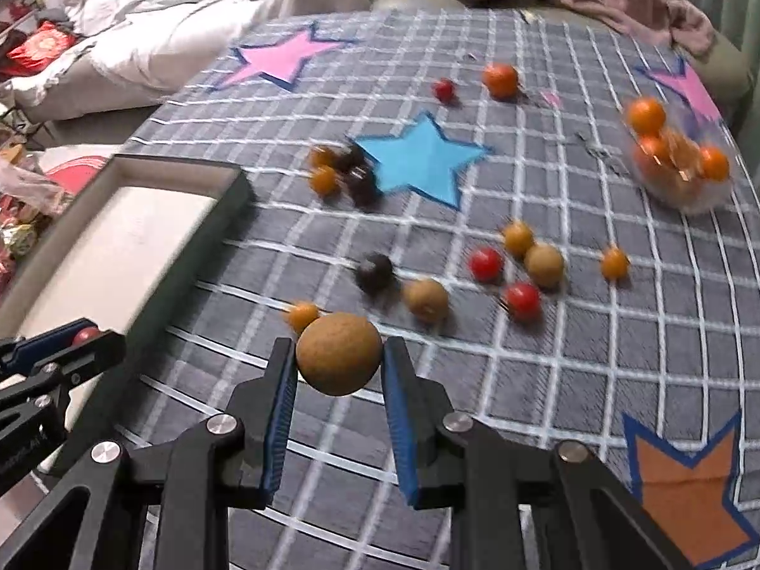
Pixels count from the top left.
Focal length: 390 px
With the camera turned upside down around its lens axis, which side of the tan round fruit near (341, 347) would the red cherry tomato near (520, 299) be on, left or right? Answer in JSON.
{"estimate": "left"}

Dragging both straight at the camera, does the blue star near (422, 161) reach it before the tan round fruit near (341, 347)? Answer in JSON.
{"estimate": "no"}

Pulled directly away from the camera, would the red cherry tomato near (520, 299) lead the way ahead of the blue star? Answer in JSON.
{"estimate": "no"}

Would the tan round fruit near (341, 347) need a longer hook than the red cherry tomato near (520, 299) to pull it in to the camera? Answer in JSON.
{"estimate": "no"}

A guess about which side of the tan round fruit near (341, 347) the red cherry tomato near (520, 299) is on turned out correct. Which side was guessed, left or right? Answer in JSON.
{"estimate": "right"}

